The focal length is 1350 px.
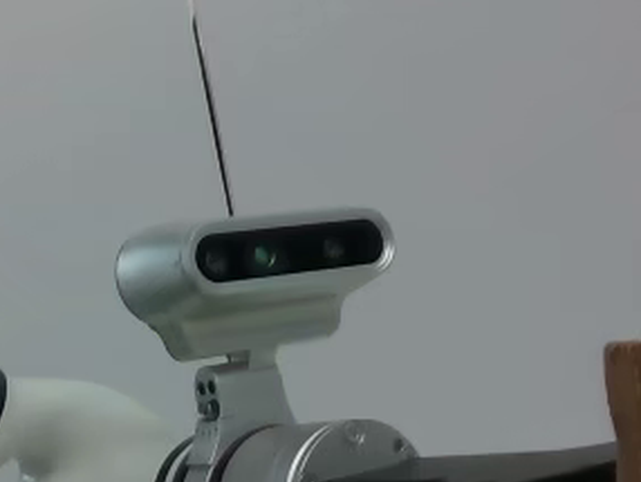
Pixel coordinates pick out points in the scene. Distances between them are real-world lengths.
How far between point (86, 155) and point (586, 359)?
332mm

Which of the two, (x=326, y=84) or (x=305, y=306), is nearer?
(x=305, y=306)

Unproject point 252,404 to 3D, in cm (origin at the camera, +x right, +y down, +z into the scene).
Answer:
(-2.4, 5.9, 48.4)

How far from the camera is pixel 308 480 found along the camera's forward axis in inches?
16.66

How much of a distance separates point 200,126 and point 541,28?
21.9 cm

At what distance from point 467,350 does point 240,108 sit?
203 mm

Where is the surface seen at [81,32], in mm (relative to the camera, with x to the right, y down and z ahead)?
(-143, -125, 815)

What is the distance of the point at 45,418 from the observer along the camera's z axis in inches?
21.06

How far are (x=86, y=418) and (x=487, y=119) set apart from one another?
396mm

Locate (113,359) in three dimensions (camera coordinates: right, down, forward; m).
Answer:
(-0.125, 0.072, 0.809)

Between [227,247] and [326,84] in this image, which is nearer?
[227,247]

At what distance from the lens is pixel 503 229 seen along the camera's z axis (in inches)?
33.40

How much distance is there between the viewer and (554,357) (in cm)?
85.0

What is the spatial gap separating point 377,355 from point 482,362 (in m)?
0.066

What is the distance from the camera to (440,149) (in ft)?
2.773

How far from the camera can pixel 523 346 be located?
0.847m

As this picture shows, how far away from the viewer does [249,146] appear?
2.714ft

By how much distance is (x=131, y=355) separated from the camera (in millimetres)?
810

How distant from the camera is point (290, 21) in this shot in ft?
2.740

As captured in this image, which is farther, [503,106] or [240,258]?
[503,106]

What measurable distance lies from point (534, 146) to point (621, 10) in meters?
0.100
